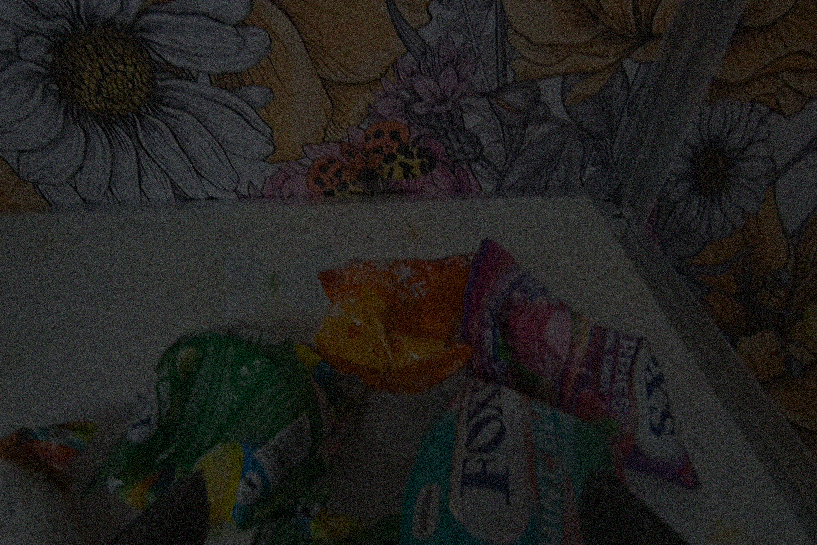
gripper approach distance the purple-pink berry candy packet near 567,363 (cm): 11
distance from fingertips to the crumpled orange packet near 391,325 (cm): 15
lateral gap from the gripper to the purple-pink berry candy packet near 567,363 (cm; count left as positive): -10
